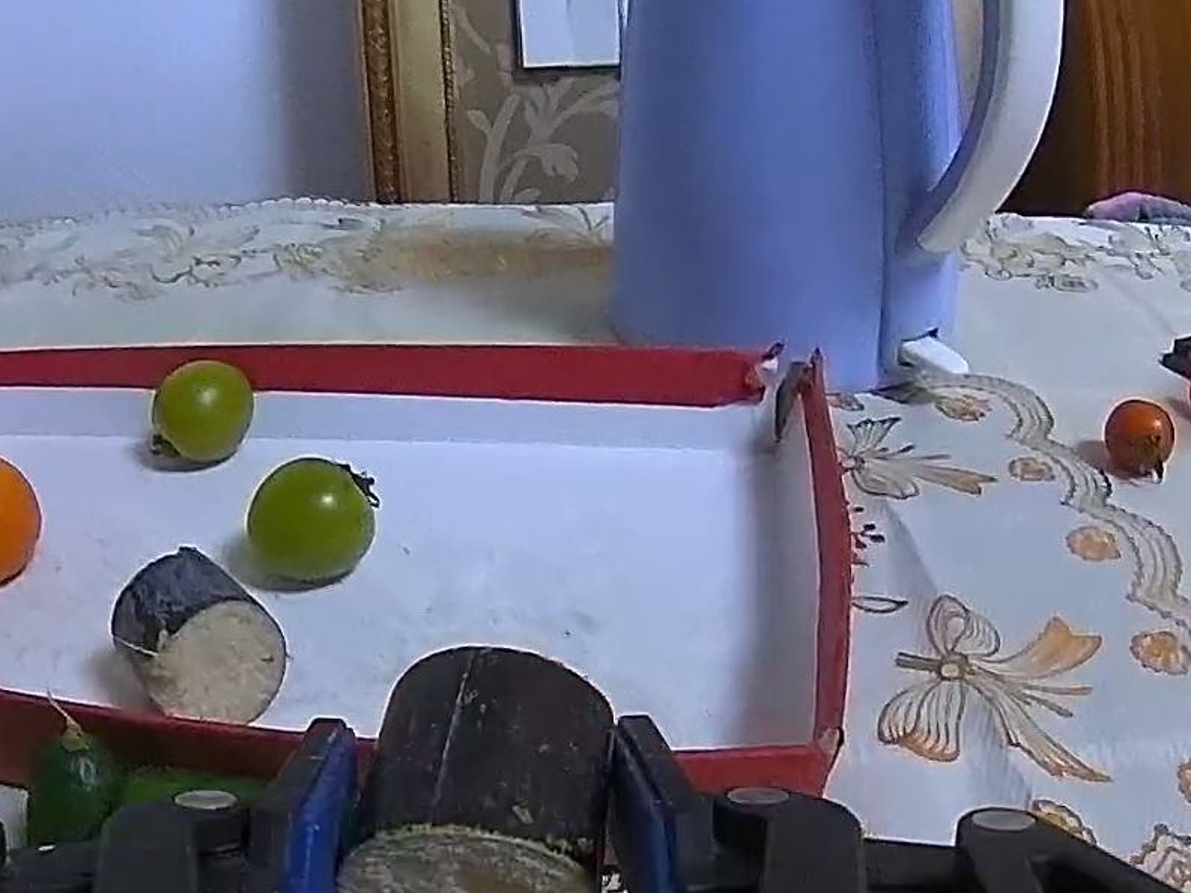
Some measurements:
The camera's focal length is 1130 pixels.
- Tearing strips off a print of this image starting at its bottom, which of the kettle or the green fruit at [203, 408] is torn away first?
A) the green fruit
B) the kettle
- A
- Tearing strips off a print of this image starting at its bottom, which of the kettle or the green fruit at [203, 408] is torn away first?
A) the green fruit
B) the kettle
- A
- If the frame were rotated by two half-turns, where would the kettle sit relative to the green fruit at [203, 408], left or right?
A) left
B) right
- B
- Moving the kettle the greatest distance sideways to touch a side border, which border, right or left, would it touch?
A) left
B) right
- A
- Was the camera aimed too far right to have the green fruit at [203, 408] centred?
A) no
B) yes
- B
